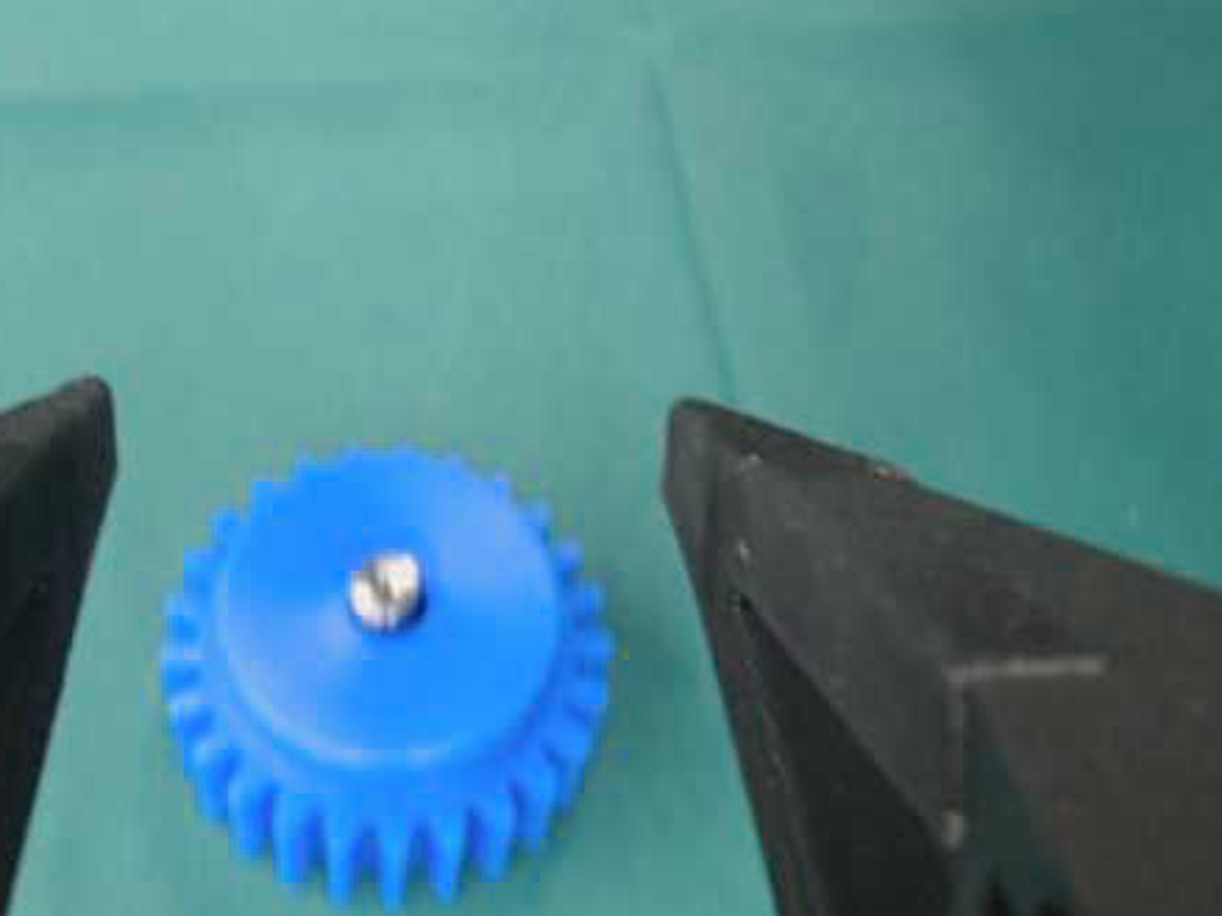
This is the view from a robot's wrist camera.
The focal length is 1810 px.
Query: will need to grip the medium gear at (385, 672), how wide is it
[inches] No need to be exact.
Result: 3 in
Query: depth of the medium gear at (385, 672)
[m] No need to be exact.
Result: 0.30 m
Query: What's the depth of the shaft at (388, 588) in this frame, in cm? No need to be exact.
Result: 31 cm
